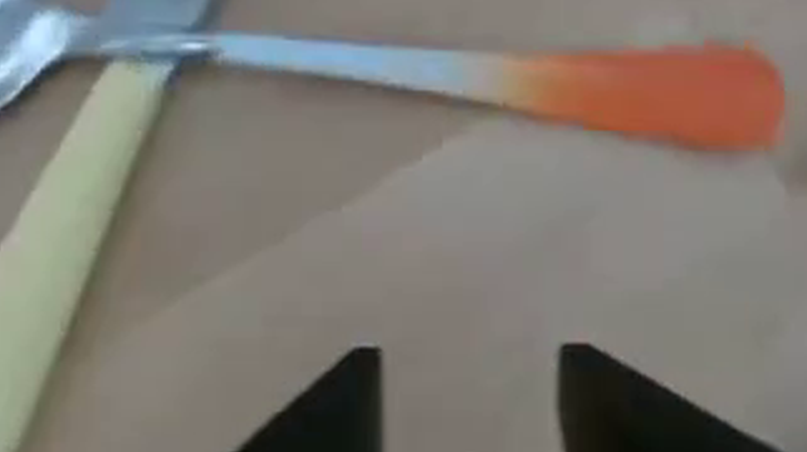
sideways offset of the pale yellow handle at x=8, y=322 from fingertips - Left 8 centimeters
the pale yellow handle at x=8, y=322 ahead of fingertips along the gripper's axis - 3 centimeters
